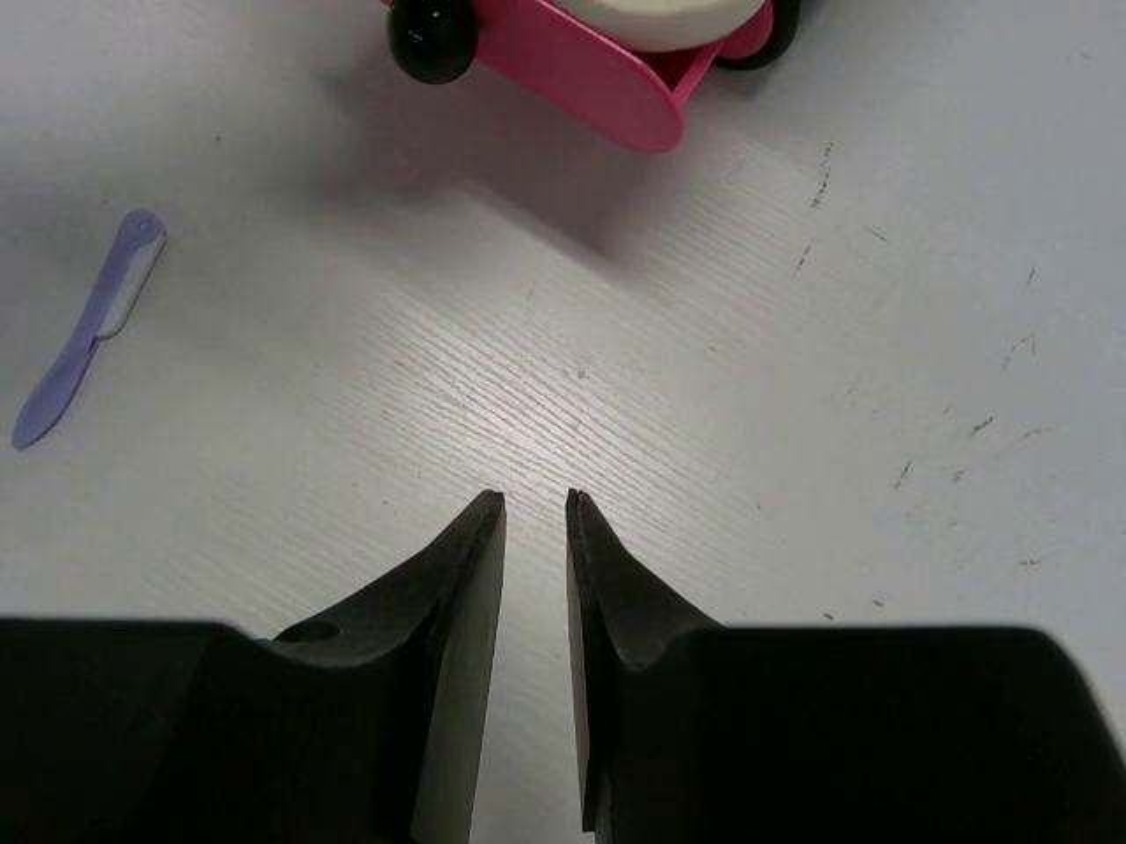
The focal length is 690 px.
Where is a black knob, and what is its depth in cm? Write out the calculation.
Pixel: (431, 34)
Edge pixels: (389, 42), (477, 42)
Span in pixels = 477 - 389 = 88 px
True span ≈ 2.8 cm
Depth = focal length × true span / span in pixels = 690 × 2.8 / 88 = 22.0 cm
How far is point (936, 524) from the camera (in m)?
0.29
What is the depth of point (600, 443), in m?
0.28
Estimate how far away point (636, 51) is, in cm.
21.5
